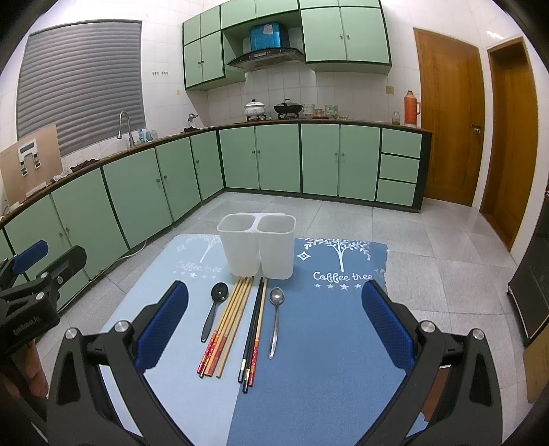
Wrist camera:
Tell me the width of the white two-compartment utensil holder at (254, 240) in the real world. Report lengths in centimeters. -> 14.3 cm
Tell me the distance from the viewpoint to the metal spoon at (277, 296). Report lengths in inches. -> 15.5 in
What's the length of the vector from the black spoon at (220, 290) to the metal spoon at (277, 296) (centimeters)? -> 11.8 cm
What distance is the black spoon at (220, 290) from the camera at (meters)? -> 0.406 m
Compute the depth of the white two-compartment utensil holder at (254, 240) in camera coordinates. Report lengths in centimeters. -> 40.7 cm
